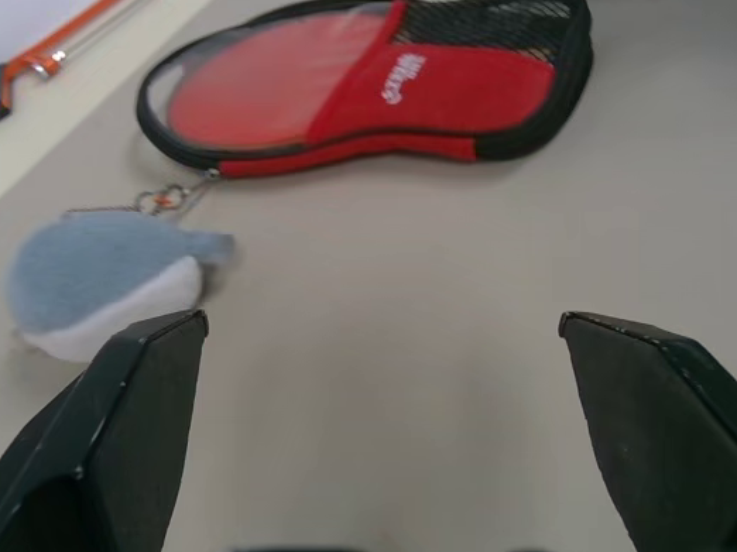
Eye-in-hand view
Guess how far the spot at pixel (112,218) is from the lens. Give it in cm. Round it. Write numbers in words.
Twenty-four centimetres
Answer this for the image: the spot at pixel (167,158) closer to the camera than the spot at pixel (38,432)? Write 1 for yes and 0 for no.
0
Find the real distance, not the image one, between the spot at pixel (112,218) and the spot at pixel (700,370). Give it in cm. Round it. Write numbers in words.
Twenty-three centimetres
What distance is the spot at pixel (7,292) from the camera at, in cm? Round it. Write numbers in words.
Twenty-two centimetres
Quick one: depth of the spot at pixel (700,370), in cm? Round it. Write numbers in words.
Seven centimetres
